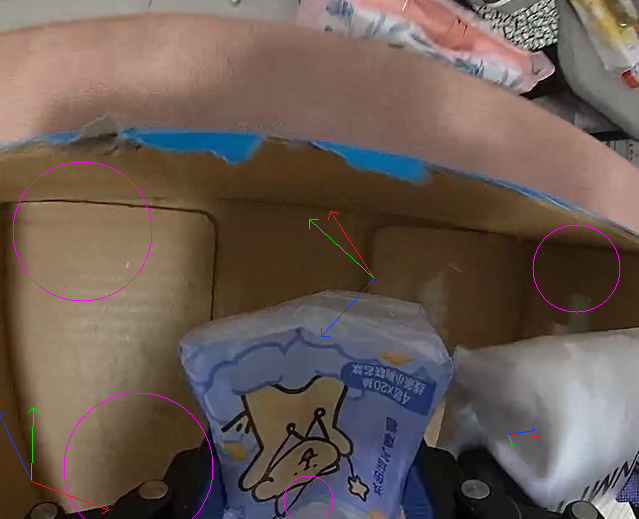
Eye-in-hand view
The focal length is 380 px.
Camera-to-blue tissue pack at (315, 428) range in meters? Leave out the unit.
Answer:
0.090
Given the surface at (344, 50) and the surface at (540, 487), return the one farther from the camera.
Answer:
surface at (344, 50)
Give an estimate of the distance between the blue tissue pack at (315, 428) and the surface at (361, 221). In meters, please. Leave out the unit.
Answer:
0.132
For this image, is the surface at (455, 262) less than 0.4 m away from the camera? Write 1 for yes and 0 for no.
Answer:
1
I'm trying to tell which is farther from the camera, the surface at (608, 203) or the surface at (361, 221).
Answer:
surface at (608, 203)
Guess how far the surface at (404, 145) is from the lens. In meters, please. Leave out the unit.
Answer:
0.212
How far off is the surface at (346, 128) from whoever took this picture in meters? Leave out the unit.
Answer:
0.203
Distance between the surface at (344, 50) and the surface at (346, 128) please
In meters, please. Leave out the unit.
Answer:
0.052
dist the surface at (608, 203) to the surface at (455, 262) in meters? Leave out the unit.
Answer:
0.182
